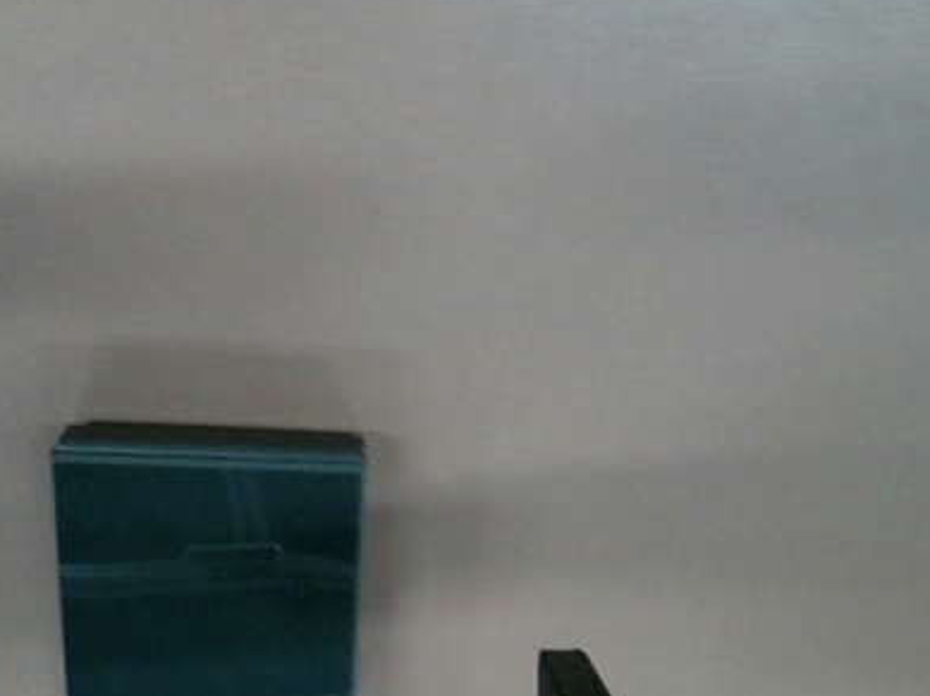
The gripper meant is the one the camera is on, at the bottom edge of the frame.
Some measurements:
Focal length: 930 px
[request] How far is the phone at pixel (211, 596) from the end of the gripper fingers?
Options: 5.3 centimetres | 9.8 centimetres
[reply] 5.3 centimetres
